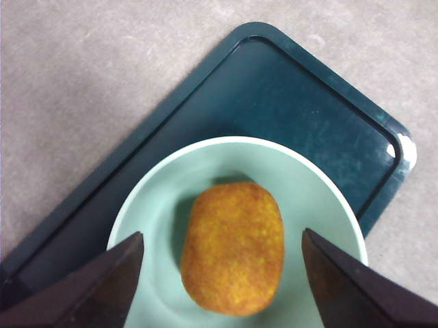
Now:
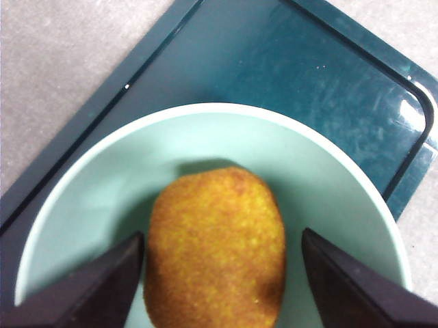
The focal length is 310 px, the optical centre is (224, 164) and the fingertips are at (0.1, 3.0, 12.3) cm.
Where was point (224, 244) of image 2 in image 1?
[244, 232]
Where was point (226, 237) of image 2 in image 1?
[246, 227]
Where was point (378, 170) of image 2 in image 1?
[356, 193]
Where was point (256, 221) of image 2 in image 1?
[266, 218]
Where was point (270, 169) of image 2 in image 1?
[275, 183]
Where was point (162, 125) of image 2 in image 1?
[204, 150]
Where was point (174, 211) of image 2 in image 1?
[211, 207]
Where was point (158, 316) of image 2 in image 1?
[193, 280]
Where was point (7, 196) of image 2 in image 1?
[73, 194]
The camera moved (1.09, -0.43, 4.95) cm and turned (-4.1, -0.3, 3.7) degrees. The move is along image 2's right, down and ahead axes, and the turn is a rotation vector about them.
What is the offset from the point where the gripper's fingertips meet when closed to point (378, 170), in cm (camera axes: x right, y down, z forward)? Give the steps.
In image 1: (356, 193)
Lens distortion: small
Without the rotation = (356, 193) rotated by (4.1, 0.3, -3.7) degrees = (358, 162)
Disparity in x = 358 - 378 = -20 px
Pixels from centre = 358 - 224 = 134 px
Depth = (focal length * move right - pixels from centre * move ahead) / disparity = (310 * 1.09 - 134 * 4.95) / (-20) = (337.9 - 663.3) / (-20) = -325.4 / (-20) = 16.3 cm
Right of the camera = (x - centre x) * depth / focal length = (378 - 224) * 16.3 / 310 = 8.1 cm
Down from the camera = (y - centre y) * depth / focal length = (170 - 164) * 16.3 / 310 = 0.3 cm
From the fingertips = (right, down, depth) - fingertips = (8.1, 0.3, 16.3) - (0.1, 3.0, 12.3) = (8.0, -2.7, 4.0) cm
Between the fingers? no
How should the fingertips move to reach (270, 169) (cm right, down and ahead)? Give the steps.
In image 1: (275, 183)
Lens distortion: small, but the parallax is too slight for a reliable depth
Depth by eye ~ 13.3 cm
Right of the camera = (x - centre x) * depth / focal length = (270 - 224) * 13.3 / 310 = 2.0 cm
Down from the camera = (y - centre y) * depth / focal length = (169 - 164) * 13.3 / 310 = 0.2 cm
From the fingertips = (right, down, depth) - fingertips = (2.0, 0.2, 13.3) - (0.1, 3.0, 12.3) = (1.9, -2.8, 1.0) cm
Between the fingers? no
